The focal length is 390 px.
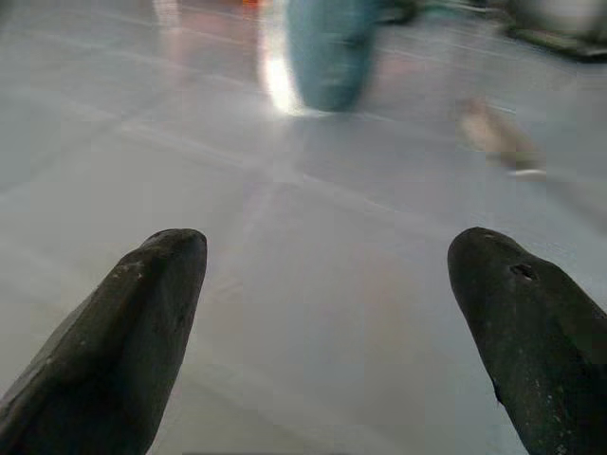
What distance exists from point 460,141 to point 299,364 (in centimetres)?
20.5

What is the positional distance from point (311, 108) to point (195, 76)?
0.365 feet

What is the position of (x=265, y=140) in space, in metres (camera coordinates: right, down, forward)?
(-0.026, -0.052, 0.240)

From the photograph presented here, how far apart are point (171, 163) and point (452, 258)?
0.530 ft

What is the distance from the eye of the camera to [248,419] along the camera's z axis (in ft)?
0.350

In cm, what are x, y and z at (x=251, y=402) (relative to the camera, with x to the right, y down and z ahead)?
(-1.6, 5.1, 11.1)

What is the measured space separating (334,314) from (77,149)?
17.2 centimetres

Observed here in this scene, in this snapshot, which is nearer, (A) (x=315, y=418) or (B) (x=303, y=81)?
(A) (x=315, y=418)

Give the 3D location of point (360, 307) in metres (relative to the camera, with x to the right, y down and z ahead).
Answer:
(0.020, 0.030, 0.140)

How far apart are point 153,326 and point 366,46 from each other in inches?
9.12

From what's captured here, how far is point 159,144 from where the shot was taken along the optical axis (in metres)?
0.225

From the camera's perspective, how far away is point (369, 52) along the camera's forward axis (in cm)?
25.1

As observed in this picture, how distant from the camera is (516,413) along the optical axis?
0.072 meters

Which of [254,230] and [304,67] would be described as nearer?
[254,230]

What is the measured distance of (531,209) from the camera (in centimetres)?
20.5

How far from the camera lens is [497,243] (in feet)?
0.289

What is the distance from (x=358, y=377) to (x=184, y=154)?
0.514 feet

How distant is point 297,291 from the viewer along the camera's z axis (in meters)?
0.145

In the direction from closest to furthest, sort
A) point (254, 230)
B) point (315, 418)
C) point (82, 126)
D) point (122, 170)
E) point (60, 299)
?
1. point (315, 418)
2. point (60, 299)
3. point (254, 230)
4. point (122, 170)
5. point (82, 126)

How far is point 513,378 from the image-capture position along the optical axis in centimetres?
7.3

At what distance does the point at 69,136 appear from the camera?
222 millimetres

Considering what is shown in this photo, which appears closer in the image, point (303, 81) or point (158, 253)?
point (158, 253)

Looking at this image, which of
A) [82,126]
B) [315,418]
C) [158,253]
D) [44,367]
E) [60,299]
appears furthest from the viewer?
[82,126]
